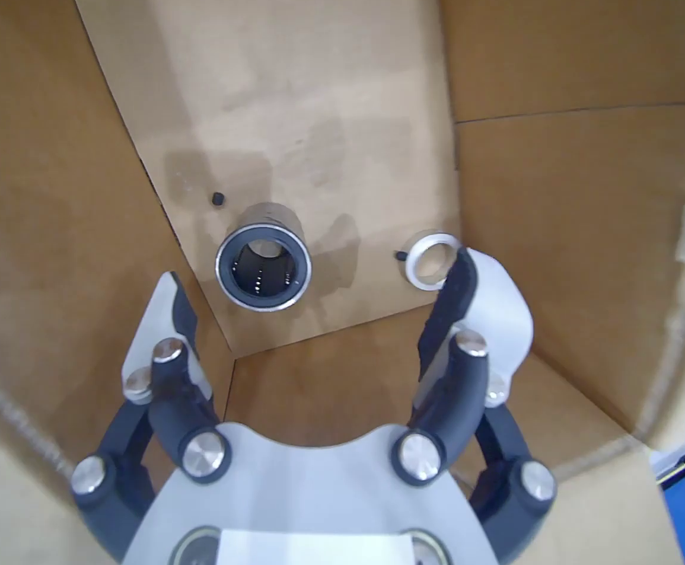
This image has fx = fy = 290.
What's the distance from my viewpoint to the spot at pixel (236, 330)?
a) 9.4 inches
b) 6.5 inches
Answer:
a
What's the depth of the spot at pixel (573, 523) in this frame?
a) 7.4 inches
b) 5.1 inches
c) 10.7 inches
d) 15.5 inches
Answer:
b
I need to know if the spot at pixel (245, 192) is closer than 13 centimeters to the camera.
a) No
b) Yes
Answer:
a
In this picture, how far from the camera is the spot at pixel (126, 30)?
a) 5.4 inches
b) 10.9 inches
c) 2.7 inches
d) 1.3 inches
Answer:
a
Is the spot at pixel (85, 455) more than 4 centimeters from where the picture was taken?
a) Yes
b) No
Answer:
a
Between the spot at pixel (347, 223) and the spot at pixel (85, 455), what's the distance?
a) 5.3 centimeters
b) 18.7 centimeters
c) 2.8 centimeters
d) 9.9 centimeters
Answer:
b
